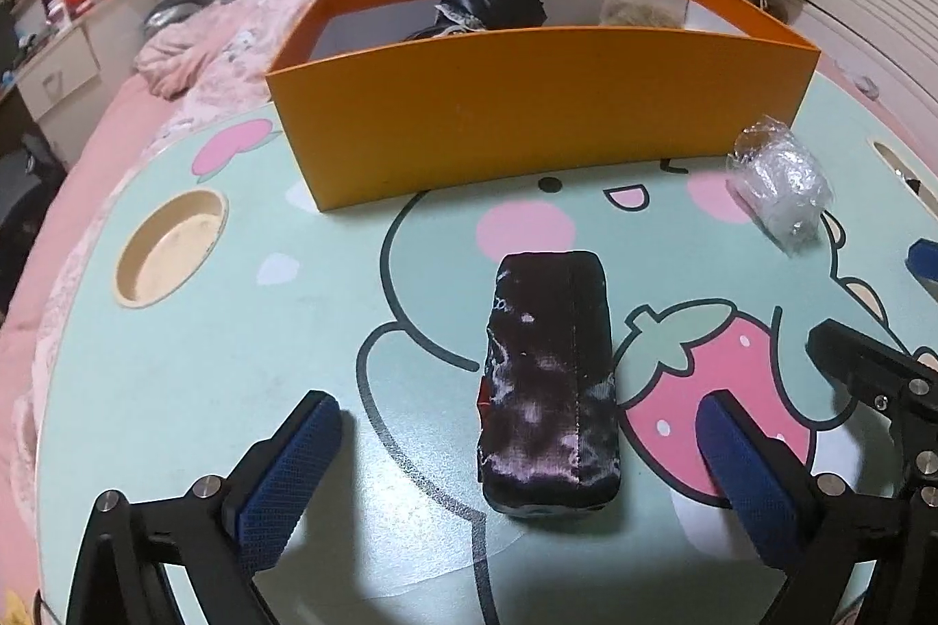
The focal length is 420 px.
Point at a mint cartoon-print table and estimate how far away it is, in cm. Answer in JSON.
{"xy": [247, 355], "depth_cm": 12.1}
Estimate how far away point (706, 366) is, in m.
0.120
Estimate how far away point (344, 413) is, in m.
0.111
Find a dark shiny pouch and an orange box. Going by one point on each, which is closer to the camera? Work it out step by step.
Dark shiny pouch: at (551, 376), depth ~ 8.1 cm
Orange box: at (541, 116), depth ~ 14.9 cm
Compare the depths: 8.1 < 14.9
Answer: dark shiny pouch
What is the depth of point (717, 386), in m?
0.116
